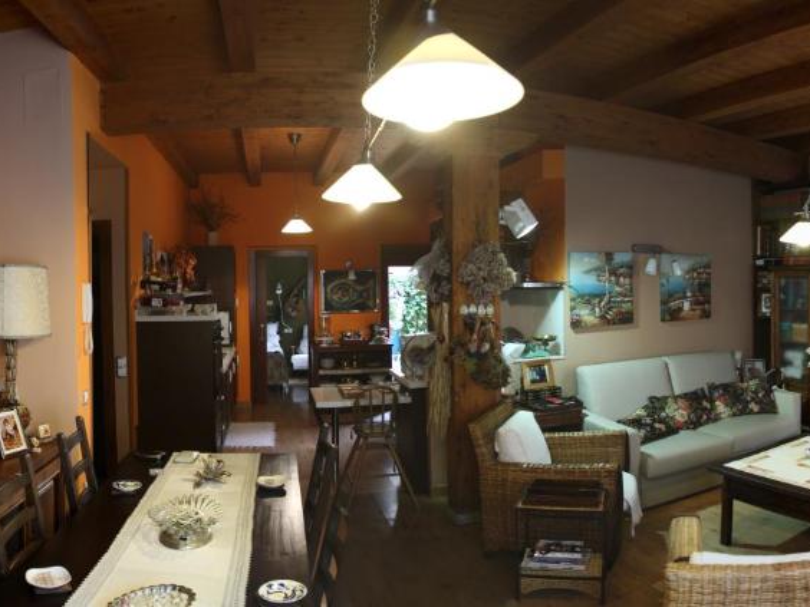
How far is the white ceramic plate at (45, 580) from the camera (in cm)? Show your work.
Opposite edges: (24, 581), (72, 577)
Real span ≈ 14.0 cm
Span in the image = √((72 - 24)² + (581 - 577)²) = 48 px
Focal length ≈ 740 px
Distance from the camera = focal length × real span / span in the image = 740 × 14.0 / 48 = 215.8 cm
